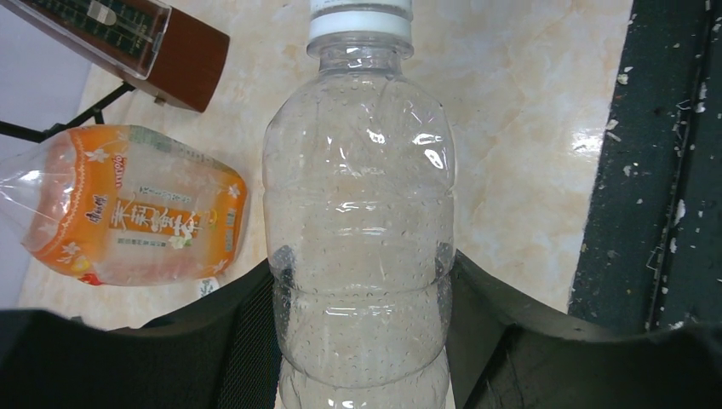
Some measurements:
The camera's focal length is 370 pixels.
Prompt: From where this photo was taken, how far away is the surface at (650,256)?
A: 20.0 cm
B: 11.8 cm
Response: A

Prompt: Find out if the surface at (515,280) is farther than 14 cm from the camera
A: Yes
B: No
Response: A

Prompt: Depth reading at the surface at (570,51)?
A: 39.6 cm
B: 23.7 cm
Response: B

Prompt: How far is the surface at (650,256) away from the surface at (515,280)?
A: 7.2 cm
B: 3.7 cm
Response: A

